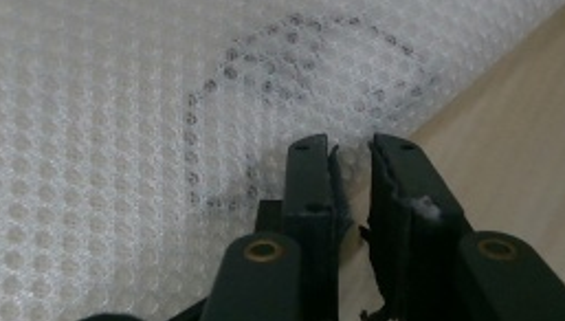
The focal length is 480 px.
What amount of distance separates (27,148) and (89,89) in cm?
1.6

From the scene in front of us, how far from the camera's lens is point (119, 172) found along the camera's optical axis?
97 mm

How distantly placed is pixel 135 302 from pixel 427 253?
5.6cm

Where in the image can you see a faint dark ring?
[297,97]

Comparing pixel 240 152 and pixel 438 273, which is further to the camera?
pixel 240 152

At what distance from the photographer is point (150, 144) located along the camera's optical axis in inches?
3.90

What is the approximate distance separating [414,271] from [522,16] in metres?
0.091

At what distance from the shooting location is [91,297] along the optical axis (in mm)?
93

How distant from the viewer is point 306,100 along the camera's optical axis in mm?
108

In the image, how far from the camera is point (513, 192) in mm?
139

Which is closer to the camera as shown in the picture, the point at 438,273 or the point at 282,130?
the point at 438,273

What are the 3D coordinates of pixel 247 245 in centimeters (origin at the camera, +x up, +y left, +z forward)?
(-1.3, 0.5, 7.6)

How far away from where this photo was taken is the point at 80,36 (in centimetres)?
9.7

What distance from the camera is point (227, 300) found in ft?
0.212

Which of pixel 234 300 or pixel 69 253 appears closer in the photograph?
pixel 234 300

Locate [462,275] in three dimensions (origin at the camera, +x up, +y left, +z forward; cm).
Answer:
(-1.7, -2.6, 6.9)

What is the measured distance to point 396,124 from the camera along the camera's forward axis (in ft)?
0.371
